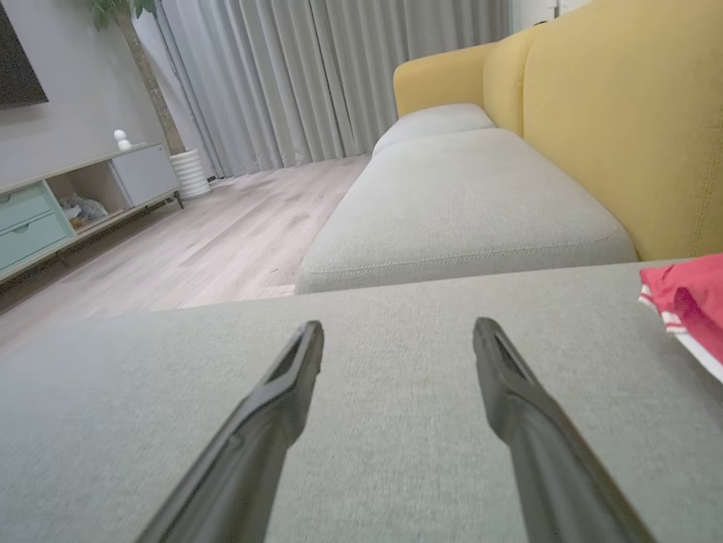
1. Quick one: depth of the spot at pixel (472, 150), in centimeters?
105.6 centimeters
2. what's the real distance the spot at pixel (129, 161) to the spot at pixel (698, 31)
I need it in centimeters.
290.9 centimeters
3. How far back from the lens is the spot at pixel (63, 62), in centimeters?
257.3 centimeters
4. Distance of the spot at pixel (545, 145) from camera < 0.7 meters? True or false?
False
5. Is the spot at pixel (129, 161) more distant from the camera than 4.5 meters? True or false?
False
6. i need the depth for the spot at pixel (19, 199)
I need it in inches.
75.1 inches
